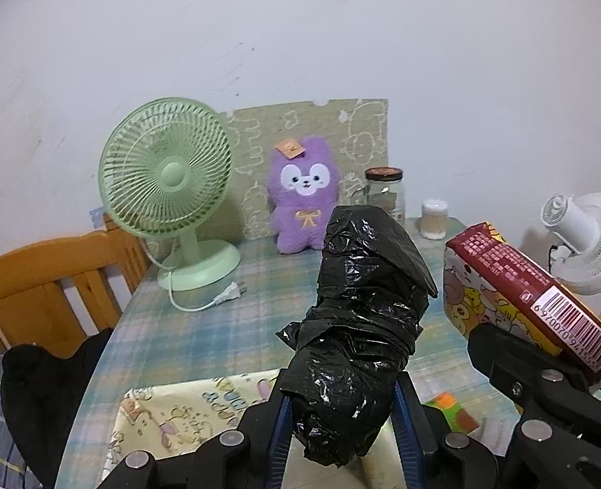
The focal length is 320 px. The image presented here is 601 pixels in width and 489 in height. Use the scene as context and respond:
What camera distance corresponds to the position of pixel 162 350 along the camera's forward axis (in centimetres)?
40.6

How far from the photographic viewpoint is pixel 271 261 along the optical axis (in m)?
0.606

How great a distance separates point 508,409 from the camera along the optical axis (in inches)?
9.61

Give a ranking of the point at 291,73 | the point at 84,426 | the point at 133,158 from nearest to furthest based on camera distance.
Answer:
the point at 84,426
the point at 133,158
the point at 291,73

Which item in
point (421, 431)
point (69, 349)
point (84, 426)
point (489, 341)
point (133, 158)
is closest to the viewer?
point (421, 431)

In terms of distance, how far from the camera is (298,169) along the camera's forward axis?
59.8 cm

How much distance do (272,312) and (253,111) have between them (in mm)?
401

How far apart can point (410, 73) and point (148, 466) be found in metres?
0.734

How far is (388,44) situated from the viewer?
22.19 inches

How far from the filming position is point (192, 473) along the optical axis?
58 mm

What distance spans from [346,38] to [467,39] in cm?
28.4

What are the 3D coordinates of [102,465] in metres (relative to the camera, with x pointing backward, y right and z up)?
(-0.236, -0.227, -0.221)

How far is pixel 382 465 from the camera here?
158 millimetres

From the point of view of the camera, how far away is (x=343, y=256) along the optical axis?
126 millimetres

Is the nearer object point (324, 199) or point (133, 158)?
point (133, 158)

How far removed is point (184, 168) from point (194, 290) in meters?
0.218

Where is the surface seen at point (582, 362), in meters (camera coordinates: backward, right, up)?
(-0.061, 0.081, -0.031)

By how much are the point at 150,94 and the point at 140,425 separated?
605 mm

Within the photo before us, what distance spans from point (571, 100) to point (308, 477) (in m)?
1.053

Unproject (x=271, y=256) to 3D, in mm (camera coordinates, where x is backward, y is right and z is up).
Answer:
(-622, -57, -23)

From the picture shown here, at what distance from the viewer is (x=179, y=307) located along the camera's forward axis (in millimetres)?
495

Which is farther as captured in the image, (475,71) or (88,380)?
(88,380)
